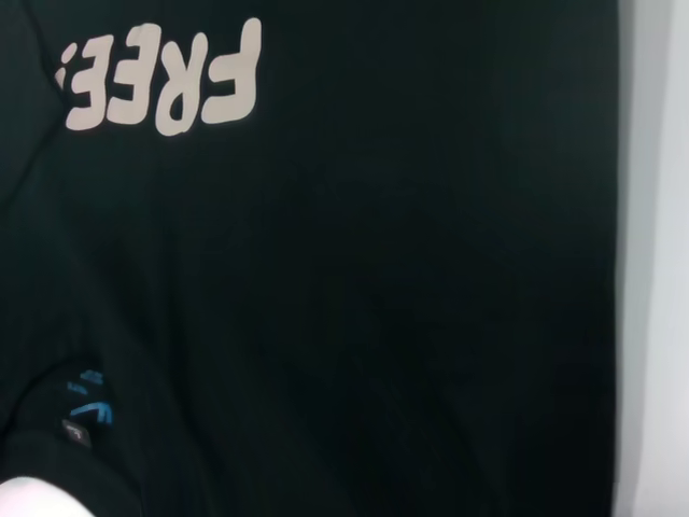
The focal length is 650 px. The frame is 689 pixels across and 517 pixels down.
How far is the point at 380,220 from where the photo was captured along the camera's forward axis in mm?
246

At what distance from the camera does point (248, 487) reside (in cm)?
26.2

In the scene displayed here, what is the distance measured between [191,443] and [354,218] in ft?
0.401

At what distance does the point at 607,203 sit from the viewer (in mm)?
201

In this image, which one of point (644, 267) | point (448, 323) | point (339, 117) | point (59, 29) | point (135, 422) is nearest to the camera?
point (644, 267)

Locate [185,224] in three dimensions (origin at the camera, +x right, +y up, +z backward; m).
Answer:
(-0.078, 0.017, -0.309)

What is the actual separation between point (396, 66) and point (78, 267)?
208mm

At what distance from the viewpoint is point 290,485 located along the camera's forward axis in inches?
9.88

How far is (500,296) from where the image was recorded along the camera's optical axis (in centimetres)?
21.5

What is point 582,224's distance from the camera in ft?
0.669

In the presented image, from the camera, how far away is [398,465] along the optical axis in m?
0.227

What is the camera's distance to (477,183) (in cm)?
22.6

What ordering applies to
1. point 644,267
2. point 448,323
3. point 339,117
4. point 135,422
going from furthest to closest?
point 135,422
point 339,117
point 448,323
point 644,267

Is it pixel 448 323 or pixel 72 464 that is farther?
pixel 72 464

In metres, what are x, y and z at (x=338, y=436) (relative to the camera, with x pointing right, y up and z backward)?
(-0.005, -0.065, -0.242)

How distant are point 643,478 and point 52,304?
306 millimetres

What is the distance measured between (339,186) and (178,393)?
4.70 inches

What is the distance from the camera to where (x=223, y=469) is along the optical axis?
0.888 feet

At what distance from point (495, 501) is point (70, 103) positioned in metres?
0.322

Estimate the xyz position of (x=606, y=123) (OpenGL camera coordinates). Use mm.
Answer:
(79, 43, -204)

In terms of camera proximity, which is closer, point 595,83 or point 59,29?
point 595,83

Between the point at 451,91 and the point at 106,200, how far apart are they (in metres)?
0.203
